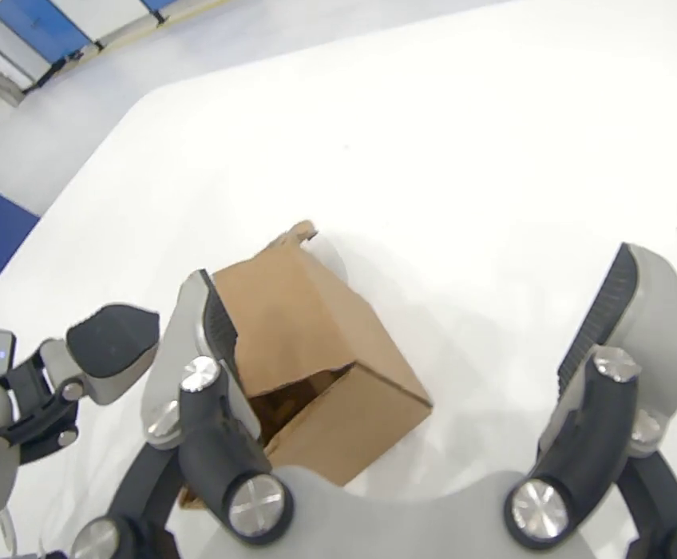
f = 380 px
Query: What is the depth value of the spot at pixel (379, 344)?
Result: Roughly 18.9 cm.
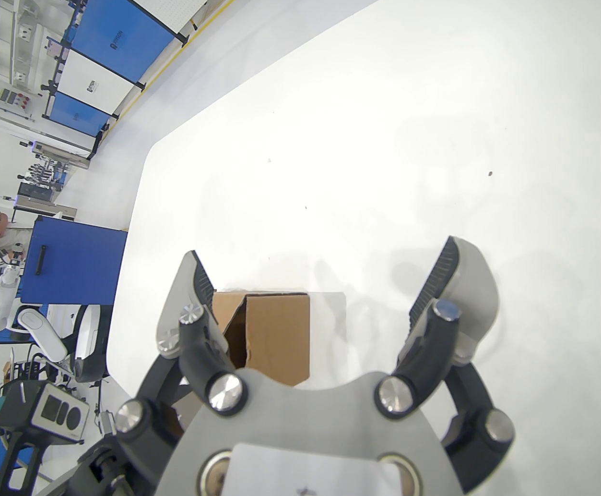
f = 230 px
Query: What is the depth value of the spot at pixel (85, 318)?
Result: Roughly 167.4 cm.
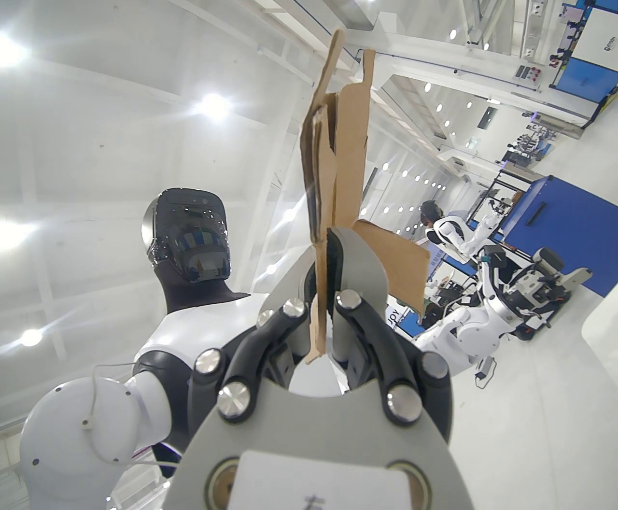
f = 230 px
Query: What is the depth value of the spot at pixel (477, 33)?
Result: Roughly 456.0 cm.
